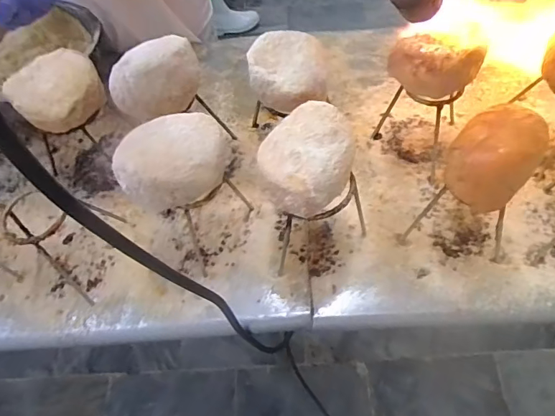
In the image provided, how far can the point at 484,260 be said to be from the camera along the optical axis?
26.85 inches

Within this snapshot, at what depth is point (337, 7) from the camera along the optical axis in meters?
2.359

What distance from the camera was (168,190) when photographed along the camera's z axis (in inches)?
21.90

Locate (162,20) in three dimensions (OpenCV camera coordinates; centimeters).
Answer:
(-25.6, -42.3, 102.2)

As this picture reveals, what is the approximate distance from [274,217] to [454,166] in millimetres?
324

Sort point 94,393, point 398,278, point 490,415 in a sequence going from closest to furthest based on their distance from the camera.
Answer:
point 398,278
point 490,415
point 94,393

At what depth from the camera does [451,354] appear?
4.319 ft

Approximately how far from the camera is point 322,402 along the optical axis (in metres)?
1.286

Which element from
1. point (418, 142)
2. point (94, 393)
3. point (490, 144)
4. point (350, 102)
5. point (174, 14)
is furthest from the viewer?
point (94, 393)

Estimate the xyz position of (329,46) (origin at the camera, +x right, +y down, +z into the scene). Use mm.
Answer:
(121, -368, 1002)

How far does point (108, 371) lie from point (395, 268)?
1192 mm

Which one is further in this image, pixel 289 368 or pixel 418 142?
pixel 289 368

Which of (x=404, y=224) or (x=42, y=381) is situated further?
(x=42, y=381)

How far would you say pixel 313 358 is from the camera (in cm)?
141.2

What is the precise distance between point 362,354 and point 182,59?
111.5 centimetres

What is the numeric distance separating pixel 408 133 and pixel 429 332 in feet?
2.579

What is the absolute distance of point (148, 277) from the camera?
73.3 centimetres

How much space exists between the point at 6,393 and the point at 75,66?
1291 millimetres

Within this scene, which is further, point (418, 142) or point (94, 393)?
point (94, 393)

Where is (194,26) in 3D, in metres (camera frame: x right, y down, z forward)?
(-0.199, -0.444, 1.102)

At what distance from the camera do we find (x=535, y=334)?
4.369ft

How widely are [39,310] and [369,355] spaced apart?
102.1 centimetres

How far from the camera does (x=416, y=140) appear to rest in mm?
823
